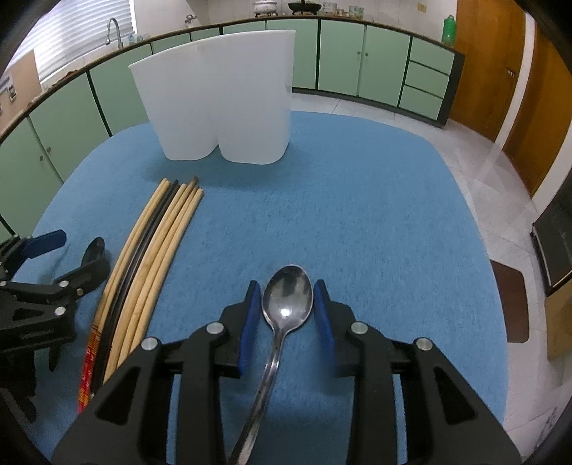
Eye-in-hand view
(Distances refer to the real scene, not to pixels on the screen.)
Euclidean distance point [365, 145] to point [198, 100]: 18.4cm
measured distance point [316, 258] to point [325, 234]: 2.1cm
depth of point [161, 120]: 17.0cm
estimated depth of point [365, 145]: 22.7cm
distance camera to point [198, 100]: 15.6cm
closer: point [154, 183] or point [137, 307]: point [137, 307]
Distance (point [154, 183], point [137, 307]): 13.4cm
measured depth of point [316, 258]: 14.2cm
